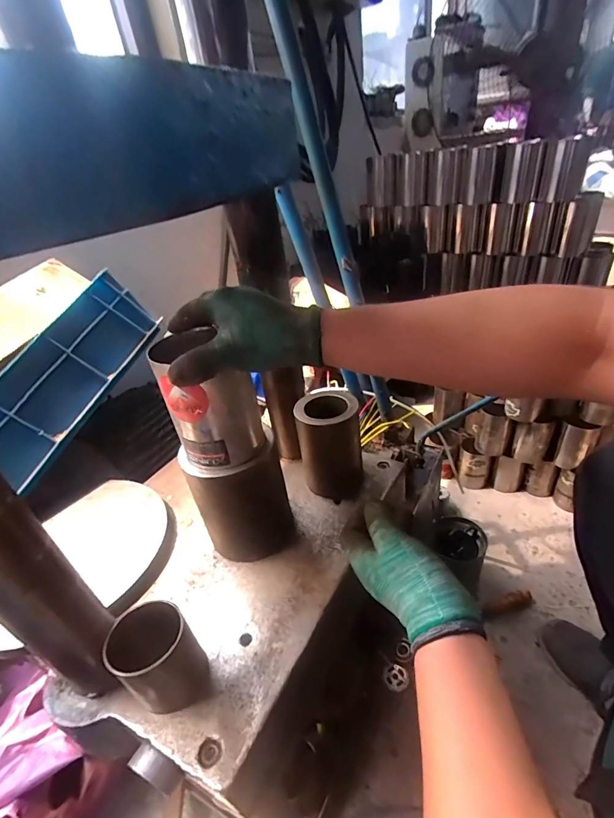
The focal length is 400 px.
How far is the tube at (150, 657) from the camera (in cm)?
38.9
